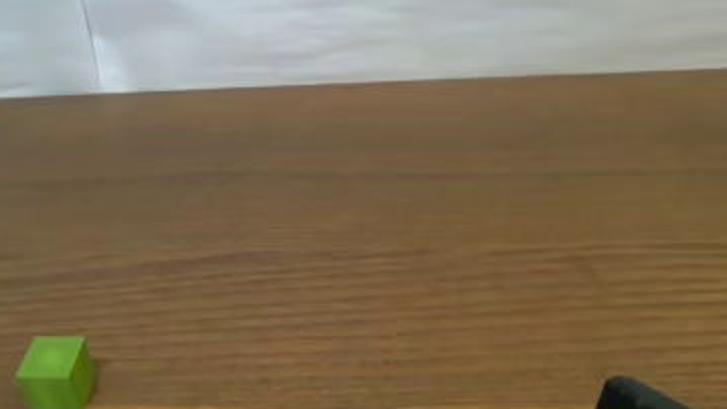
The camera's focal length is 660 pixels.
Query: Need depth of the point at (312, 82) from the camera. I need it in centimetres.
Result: 63.3 centimetres.
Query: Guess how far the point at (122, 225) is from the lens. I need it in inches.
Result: 17.1 inches.
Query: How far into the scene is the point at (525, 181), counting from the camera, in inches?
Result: 19.1 inches.
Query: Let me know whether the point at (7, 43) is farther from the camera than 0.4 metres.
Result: Yep.
